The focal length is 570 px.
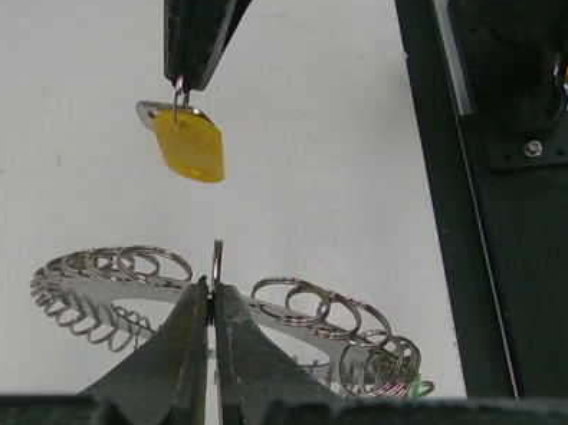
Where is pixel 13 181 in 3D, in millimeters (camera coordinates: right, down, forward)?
(-272, -32, 542)

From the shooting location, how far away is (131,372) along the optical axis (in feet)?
0.280

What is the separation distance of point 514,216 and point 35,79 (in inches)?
19.60

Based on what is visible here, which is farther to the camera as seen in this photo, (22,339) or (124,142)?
(124,142)

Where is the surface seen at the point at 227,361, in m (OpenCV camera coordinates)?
(-0.010, 0.025, 0.094)

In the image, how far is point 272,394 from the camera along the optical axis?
0.078 m

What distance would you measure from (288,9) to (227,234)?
26.4cm

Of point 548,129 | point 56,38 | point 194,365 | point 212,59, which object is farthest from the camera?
point 56,38

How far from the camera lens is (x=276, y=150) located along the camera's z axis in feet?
1.732

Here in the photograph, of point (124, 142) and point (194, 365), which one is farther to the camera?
point (124, 142)

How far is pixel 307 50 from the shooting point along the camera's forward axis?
1.894 ft

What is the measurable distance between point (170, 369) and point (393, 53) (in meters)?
0.523

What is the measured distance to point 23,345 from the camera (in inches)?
18.23

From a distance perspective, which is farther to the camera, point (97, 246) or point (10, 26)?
point (10, 26)

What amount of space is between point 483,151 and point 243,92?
22.7 cm

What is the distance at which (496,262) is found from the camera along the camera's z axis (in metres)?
0.460

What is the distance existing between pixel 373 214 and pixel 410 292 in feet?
0.241

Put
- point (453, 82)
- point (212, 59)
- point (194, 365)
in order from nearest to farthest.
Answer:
point (194, 365) → point (212, 59) → point (453, 82)

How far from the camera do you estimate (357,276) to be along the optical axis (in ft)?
1.531

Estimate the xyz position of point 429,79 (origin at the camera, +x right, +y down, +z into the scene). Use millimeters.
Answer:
(134, -124, 550)

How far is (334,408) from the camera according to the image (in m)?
0.034

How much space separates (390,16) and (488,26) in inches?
6.09

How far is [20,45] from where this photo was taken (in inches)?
24.70
